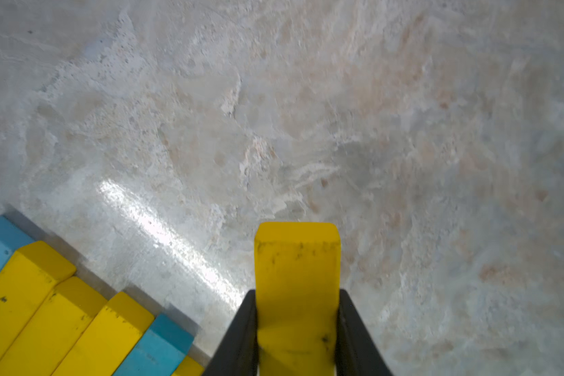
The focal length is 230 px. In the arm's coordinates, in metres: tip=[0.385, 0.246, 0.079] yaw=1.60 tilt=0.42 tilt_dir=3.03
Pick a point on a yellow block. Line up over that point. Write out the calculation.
Yellow block: at (298, 257)
Spot straight below the gripper: (301, 302)
Offset right in the picture ≈ -0.002 m
Offset up in the picture ≈ 0.024 m
Picture right, in the arm's axes = (cos(yaw), sin(yaw)) = (cos(1.60), sin(1.60)) = (-0.029, 1.000)
Picture up, in the arm's axes = (-sin(yaw), cos(yaw)) = (-1.000, -0.029)
Move = offset right × picture right + offset up × picture up = -0.002 × (-0.029, 1.000) + 0.024 × (-1.000, -0.029) = (-0.024, -0.003) m
Target = tip + move = (0.385, 0.246) + (-0.024, -0.003) = (0.361, 0.243) m
Length of the move = √((-0.024)² + (-0.003)²) = 0.024 m
Lined up before moving (within 0.02 m)? 0.024 ≥ 0.02, so no
